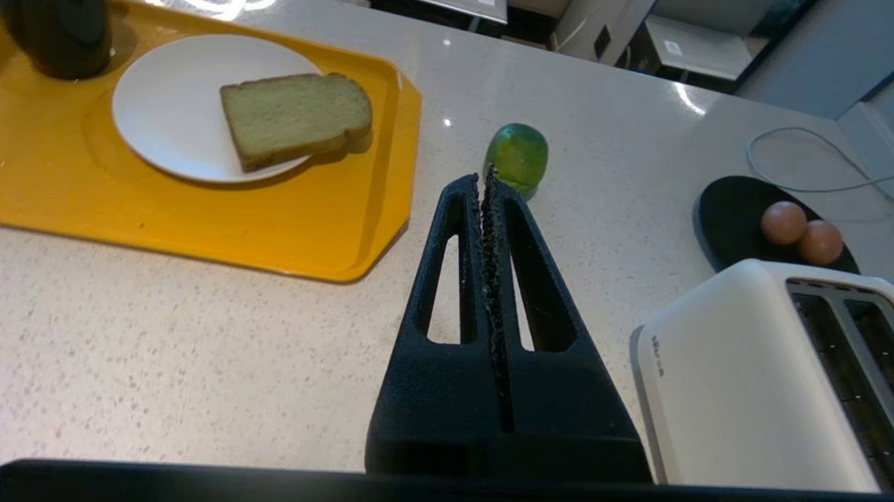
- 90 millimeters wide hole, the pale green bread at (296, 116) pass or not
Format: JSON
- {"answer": false}
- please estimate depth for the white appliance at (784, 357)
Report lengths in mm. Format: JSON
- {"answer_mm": 307}
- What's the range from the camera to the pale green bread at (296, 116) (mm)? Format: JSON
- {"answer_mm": 477}
